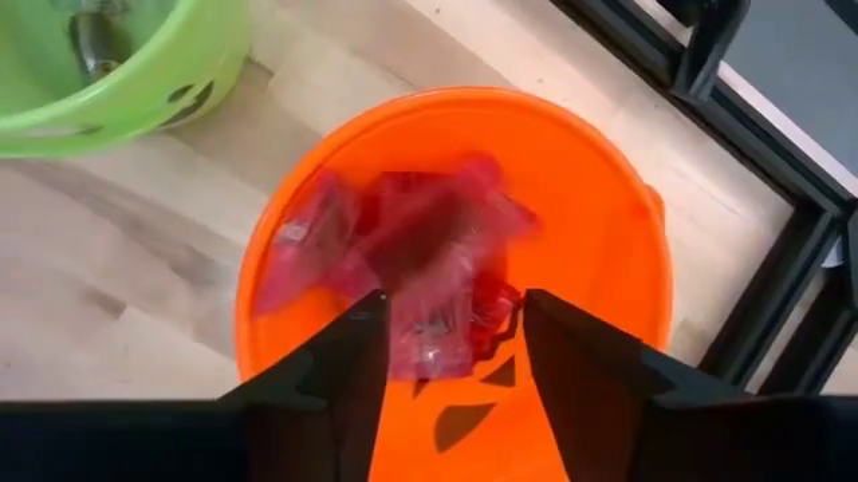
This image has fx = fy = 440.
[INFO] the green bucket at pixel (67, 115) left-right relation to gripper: Left.
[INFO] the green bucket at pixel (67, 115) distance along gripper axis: 2.6cm.
